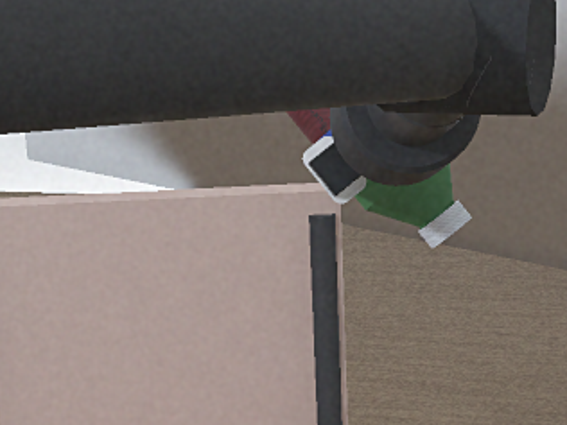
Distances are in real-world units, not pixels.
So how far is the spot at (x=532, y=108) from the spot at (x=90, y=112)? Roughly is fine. 22 cm
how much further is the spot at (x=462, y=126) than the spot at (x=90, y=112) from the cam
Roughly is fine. 29 cm
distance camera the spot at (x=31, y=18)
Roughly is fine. 41 cm
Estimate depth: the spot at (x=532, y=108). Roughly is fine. 57 cm
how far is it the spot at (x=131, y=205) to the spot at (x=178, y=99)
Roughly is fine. 102 cm
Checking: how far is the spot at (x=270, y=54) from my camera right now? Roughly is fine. 48 cm
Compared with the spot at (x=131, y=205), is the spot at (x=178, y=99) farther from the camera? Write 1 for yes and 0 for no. 0
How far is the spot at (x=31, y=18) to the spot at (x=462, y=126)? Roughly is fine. 36 cm
